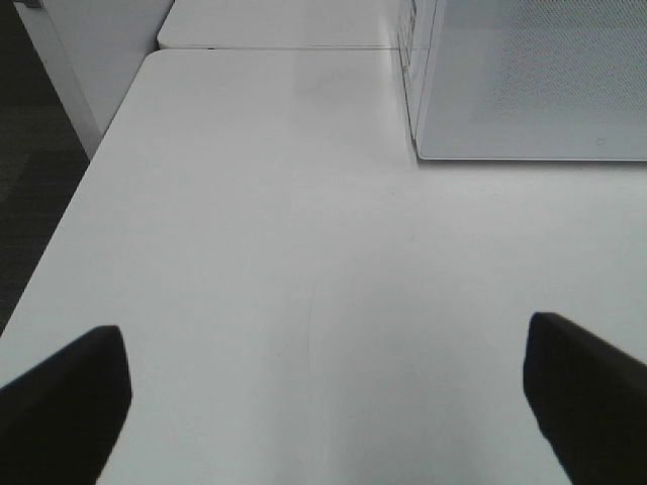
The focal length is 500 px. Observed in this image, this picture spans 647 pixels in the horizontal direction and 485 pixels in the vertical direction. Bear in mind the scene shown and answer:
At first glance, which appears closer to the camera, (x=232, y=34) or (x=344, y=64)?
(x=344, y=64)

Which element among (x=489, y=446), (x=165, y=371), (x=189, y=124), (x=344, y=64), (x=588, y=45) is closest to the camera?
(x=489, y=446)

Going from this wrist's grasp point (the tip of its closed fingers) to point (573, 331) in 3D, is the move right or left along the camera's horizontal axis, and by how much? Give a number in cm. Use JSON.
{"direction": "right", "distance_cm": 5.3}

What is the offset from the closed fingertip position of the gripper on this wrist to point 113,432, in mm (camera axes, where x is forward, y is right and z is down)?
(-9, -46, 16)

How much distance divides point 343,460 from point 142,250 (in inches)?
10.21

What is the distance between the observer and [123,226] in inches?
19.13

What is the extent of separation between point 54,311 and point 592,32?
50.7cm

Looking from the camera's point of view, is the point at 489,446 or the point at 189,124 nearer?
the point at 489,446

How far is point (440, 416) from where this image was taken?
0.35 metres

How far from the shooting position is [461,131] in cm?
49.8

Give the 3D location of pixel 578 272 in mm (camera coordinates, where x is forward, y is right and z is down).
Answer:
(435, 222, 45)

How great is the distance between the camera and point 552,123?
487 millimetres

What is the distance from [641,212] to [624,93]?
0.374 ft

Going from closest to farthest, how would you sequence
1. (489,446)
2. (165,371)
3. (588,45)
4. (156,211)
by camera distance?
(489,446) → (165,371) → (588,45) → (156,211)

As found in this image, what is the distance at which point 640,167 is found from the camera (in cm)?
52.1

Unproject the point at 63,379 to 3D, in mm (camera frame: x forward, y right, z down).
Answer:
(93, -48, 29)

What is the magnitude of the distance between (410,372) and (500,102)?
264 millimetres

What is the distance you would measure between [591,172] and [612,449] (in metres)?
0.49

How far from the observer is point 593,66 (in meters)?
0.44

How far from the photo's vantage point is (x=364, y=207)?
495 millimetres

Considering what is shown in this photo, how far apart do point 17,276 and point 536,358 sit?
1.59 meters

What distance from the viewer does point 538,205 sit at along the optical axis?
0.49 meters

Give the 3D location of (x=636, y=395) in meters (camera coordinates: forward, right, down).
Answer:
(0.082, 0.052, 0.029)

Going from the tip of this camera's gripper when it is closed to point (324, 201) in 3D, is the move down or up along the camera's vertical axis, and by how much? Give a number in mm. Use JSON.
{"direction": "up", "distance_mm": 51}

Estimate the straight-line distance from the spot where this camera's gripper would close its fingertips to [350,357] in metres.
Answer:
0.28

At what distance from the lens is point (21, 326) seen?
0.41 meters

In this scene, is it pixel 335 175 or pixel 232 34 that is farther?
pixel 232 34
